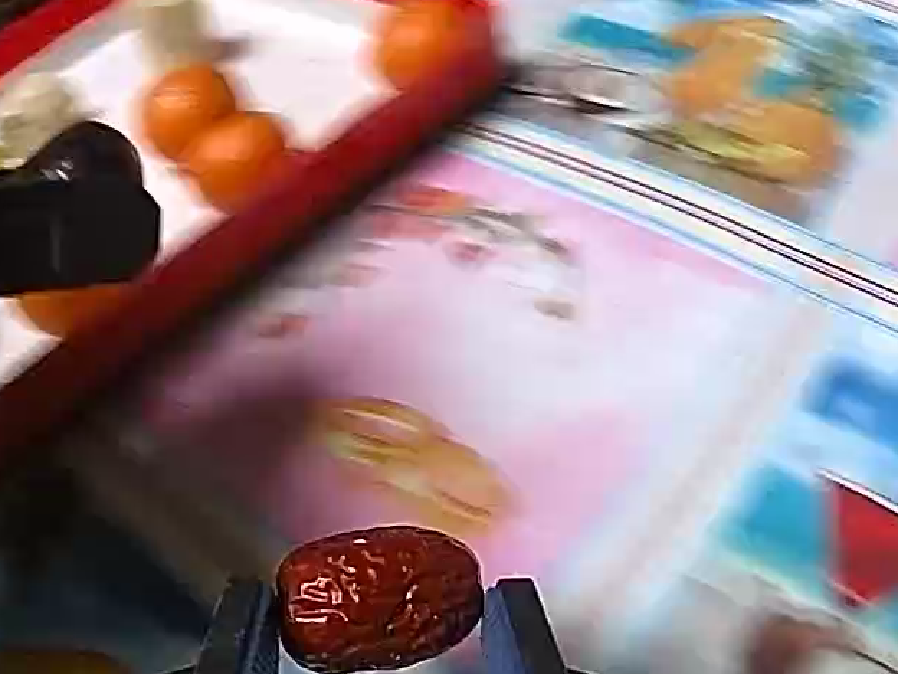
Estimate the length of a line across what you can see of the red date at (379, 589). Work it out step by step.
True span ≈ 2.1 cm
Endpoints: (373, 528), (387, 671)
Apparent span = √((387 − 373)² + (671 − 528)²) = 144 px
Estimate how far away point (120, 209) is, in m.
0.158
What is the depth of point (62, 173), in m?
0.156
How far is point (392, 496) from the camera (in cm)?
19.6
